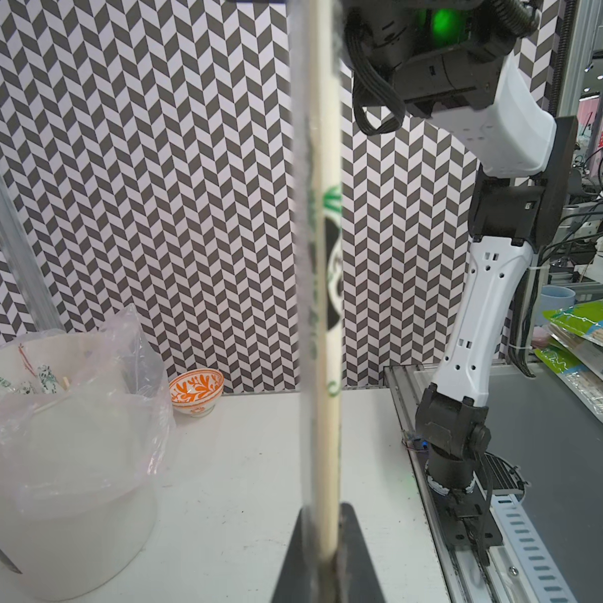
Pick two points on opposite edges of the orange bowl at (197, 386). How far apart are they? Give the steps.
Actual span: about 9.1 cm
Edge pixels: (194, 370), (202, 416)
Span in pixels = sqrt((202 - 194)^2 + (416 - 370)^2) = 47 px
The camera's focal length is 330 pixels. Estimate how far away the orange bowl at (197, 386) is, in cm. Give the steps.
Depth = focal length * actual span / span in pixels = 330 * 9.1 / 47 = 63.9 cm
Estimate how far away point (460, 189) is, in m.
0.60
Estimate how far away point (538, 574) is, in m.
0.37
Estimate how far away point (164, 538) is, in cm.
44.9
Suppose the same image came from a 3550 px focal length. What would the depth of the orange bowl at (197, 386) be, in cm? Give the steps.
Depth = focal length * actual span / span in pixels = 3550 * 9.1 / 47 = 687.3 cm
